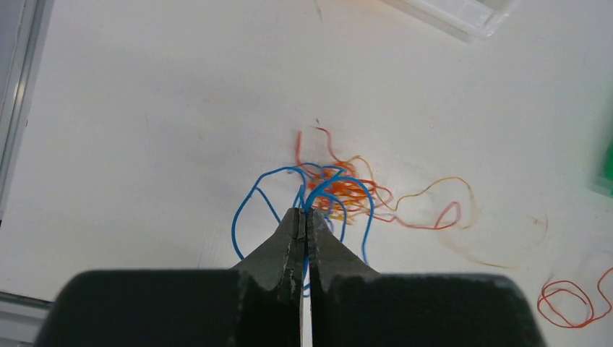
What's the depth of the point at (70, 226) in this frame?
About 13.8 in from the camera.

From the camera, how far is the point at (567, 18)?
The camera is 14.8 in from the point at (567, 18).

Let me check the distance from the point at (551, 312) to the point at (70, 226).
Roughly 23.9 in in a straight line.

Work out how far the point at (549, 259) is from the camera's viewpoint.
It's about 15.6 in away.

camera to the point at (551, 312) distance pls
I'd say 15.8 in.

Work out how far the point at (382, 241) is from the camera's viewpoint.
Looks like 14.8 in.

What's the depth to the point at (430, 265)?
15.1 in.

